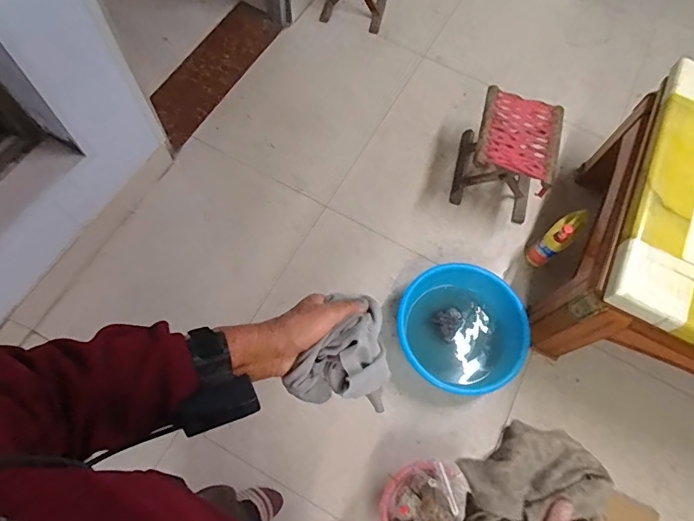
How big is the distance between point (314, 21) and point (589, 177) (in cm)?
132.0

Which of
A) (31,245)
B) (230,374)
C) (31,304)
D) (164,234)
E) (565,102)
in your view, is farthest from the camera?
(565,102)

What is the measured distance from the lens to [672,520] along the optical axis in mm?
1329

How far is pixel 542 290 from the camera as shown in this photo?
1528mm

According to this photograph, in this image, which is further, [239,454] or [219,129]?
[219,129]

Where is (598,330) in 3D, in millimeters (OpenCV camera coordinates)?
(655, 183, 1230)

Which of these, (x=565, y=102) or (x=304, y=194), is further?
(x=565, y=102)

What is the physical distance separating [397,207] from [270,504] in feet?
3.368

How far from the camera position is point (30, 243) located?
1272 mm

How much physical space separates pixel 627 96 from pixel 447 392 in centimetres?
165.4

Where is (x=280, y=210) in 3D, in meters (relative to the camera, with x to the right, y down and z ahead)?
(-0.234, -0.177, 1.663)

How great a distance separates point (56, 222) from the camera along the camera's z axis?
1.304 meters

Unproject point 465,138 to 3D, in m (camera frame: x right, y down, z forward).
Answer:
(0.464, -0.481, 1.852)

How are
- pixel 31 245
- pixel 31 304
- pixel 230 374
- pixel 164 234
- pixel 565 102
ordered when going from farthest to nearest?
pixel 565 102
pixel 164 234
pixel 31 304
pixel 31 245
pixel 230 374

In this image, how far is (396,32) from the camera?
2.113 m

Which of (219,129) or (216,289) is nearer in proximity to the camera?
(216,289)

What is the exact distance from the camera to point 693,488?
1389mm

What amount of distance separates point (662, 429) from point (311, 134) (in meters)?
1.560

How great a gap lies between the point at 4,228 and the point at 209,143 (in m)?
0.736

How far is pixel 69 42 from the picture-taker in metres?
1.192

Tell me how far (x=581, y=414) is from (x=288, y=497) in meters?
0.915

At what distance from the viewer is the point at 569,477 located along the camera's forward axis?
16.60 inches

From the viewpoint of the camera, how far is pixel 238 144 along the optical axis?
1769mm
